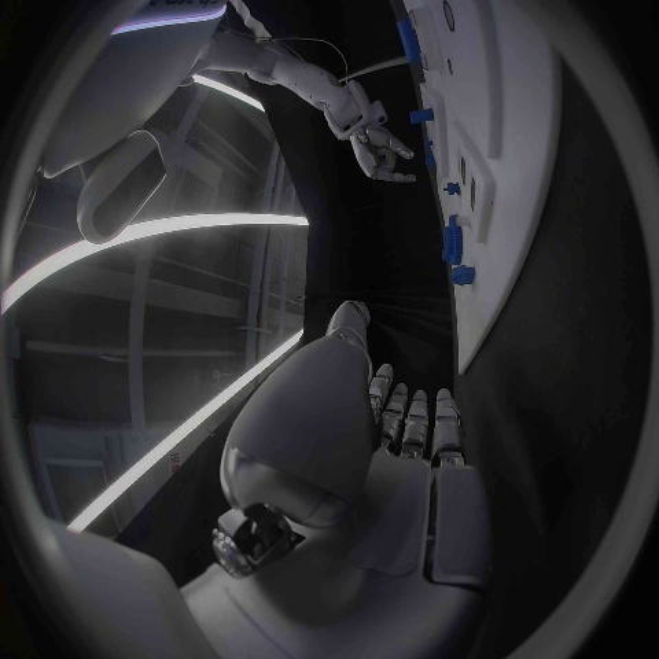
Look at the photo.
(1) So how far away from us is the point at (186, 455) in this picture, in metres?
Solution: I'd say 1.357 metres.
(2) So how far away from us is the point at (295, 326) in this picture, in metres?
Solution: I'd say 2.596 metres.
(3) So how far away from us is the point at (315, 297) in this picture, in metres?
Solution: I'd say 1.399 metres.
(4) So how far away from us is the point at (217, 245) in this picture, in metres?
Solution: I'd say 1.789 metres.
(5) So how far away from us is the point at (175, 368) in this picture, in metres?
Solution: I'd say 1.416 metres.
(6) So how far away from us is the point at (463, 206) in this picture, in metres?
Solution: I'd say 0.159 metres.
